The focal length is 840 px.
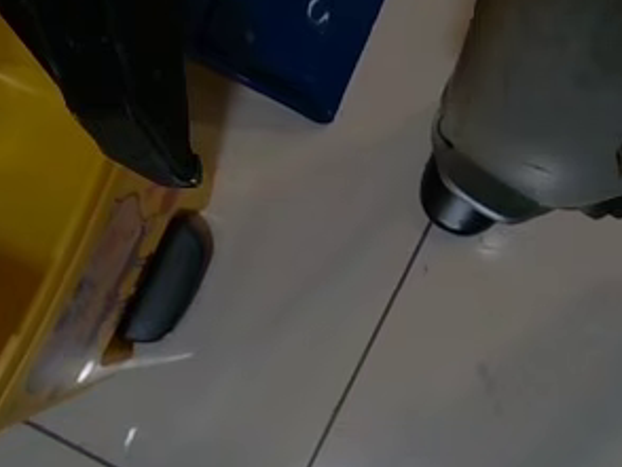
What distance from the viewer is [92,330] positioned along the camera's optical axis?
1.658 feet

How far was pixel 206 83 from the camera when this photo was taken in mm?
671

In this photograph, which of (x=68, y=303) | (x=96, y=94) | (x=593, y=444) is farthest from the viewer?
(x=593, y=444)

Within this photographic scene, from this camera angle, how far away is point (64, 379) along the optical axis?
49.5 centimetres

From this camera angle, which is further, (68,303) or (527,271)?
(527,271)

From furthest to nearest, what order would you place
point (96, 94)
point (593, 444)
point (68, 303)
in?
point (593, 444), point (68, 303), point (96, 94)

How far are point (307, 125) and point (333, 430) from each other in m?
0.24

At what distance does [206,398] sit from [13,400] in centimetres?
26.9

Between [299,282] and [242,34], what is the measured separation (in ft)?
0.65

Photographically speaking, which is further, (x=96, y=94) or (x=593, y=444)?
(x=593, y=444)

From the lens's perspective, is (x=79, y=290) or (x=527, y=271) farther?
(x=527, y=271)

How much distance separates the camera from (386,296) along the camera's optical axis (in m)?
0.66

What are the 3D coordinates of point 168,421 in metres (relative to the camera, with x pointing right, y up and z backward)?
(-0.114, -0.151, -0.669)

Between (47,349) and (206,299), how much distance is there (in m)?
0.25

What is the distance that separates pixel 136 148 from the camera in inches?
4.00

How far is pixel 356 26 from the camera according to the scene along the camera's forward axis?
657mm

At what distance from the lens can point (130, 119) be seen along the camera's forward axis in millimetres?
91

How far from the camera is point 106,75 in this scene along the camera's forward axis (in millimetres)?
84

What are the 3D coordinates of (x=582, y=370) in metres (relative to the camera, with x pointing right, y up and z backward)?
(0.211, -0.107, -0.639)

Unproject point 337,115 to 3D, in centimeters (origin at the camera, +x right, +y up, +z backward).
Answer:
(2.1, 9.3, -66.2)

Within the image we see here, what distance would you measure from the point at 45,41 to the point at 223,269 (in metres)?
0.59

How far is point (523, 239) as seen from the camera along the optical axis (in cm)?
64.6
